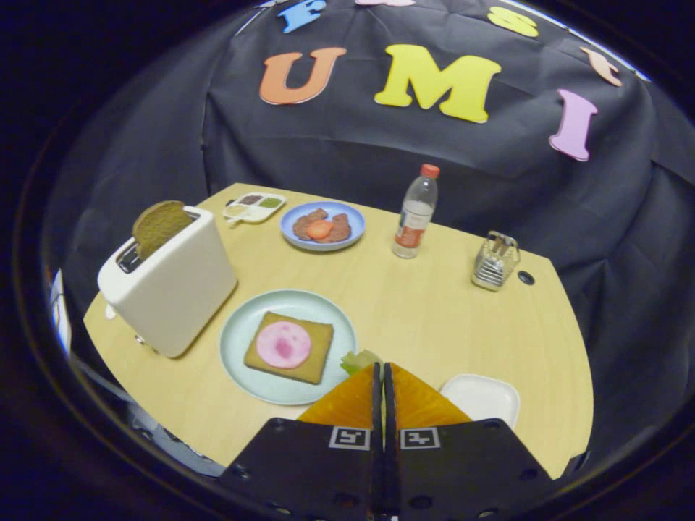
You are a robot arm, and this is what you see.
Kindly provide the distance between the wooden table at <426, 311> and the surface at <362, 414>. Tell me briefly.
About 33.3 centimeters, straight-line.

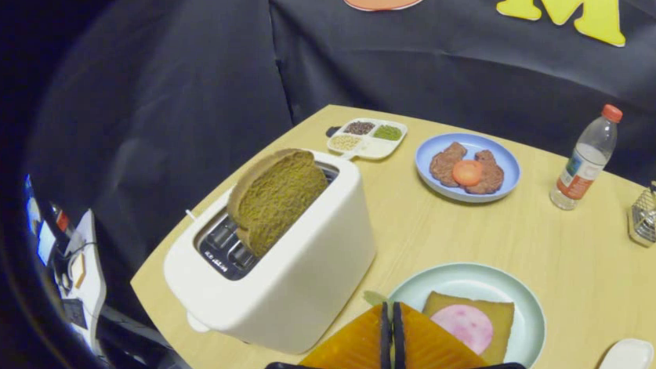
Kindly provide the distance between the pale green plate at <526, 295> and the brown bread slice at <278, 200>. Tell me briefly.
About 29.6 centimeters, straight-line.

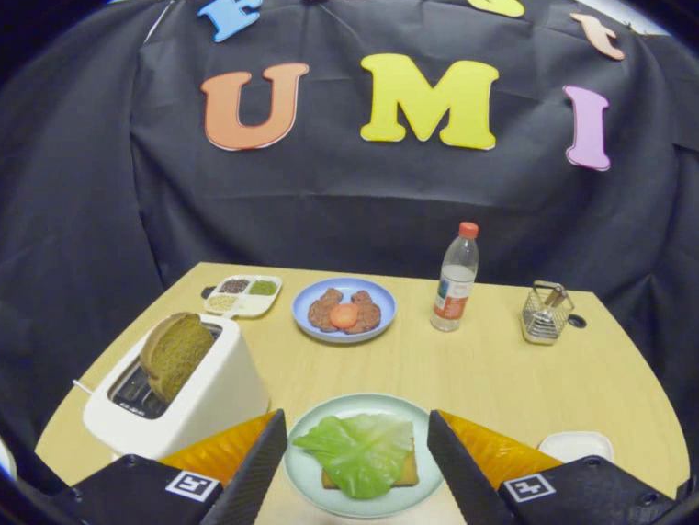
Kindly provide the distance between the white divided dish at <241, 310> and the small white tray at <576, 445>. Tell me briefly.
About 65.9 centimeters, straight-line.

